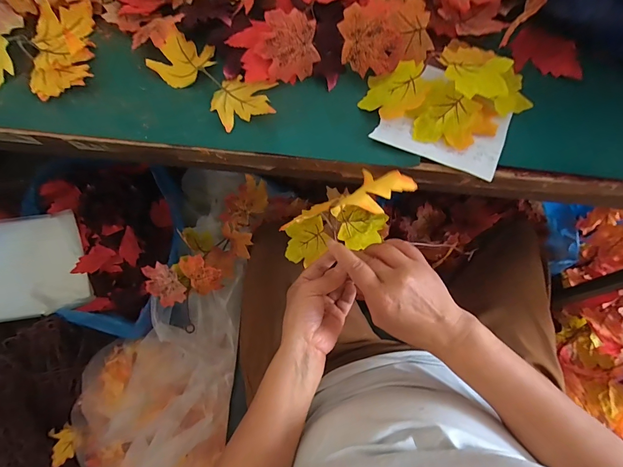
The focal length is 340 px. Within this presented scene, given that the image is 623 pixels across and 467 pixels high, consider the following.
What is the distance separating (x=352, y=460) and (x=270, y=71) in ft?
1.42

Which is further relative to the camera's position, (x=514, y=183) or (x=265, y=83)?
(x=265, y=83)

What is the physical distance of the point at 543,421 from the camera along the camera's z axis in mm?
296

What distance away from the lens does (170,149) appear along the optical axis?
0.42 metres

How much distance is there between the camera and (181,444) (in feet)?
1.77

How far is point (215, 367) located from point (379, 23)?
60.8 cm

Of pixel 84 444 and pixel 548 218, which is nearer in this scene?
pixel 84 444

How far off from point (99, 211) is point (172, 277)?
38.5cm

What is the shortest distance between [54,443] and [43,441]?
2.4 centimetres

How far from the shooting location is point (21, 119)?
1.446 ft

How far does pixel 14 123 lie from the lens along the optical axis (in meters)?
0.44

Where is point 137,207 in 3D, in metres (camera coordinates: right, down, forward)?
(-0.473, -0.071, 0.912)

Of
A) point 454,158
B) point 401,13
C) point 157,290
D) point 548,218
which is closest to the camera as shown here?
point 454,158

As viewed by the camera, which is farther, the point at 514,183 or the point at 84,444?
the point at 84,444

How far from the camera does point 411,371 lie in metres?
0.40

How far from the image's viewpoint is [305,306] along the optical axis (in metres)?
0.36

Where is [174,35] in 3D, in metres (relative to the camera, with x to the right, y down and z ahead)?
(-0.185, -0.268, 0.454)

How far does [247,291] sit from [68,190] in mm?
644

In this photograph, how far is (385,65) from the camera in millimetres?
423

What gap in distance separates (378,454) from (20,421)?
34.56 inches

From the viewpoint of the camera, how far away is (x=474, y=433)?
301mm

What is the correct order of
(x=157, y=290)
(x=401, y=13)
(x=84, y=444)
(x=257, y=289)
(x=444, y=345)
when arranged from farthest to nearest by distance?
(x=84, y=444)
(x=157, y=290)
(x=257, y=289)
(x=401, y=13)
(x=444, y=345)

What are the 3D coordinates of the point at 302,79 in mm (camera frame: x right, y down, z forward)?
(-12, -203, 443)
